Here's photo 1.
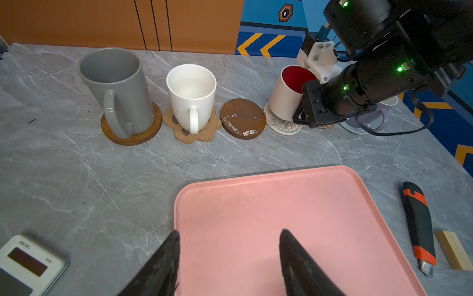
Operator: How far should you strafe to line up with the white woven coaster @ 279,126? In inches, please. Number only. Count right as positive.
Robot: +4.8
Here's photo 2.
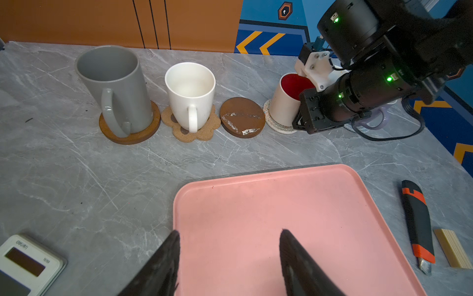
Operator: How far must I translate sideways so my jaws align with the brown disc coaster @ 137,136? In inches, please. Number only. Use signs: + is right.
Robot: -6.8
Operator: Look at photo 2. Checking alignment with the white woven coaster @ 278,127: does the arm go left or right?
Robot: right
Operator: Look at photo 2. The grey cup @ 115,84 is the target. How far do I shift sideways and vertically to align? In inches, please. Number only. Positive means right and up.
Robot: (-6.1, +2.2)
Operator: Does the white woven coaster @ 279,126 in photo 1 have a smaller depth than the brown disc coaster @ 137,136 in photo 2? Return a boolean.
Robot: false
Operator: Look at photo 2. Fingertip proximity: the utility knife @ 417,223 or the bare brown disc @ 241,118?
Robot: bare brown disc
